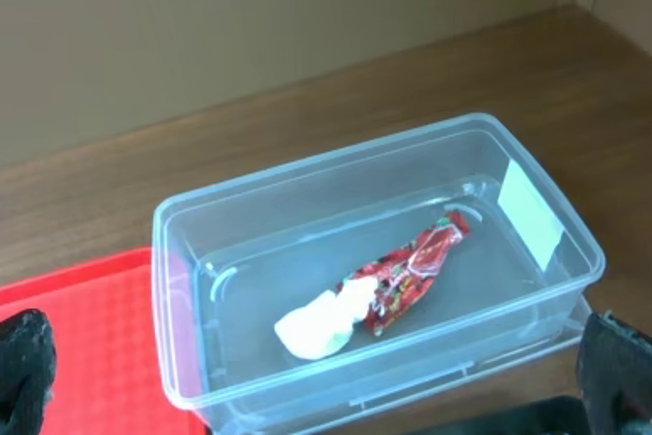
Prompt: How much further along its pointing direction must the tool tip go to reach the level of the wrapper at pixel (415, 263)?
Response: Around 32.2 cm forward.

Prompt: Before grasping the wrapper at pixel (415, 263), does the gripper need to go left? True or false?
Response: false

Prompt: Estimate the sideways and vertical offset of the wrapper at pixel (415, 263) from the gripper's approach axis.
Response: You'd move 8.6 cm right and 23.2 cm down.

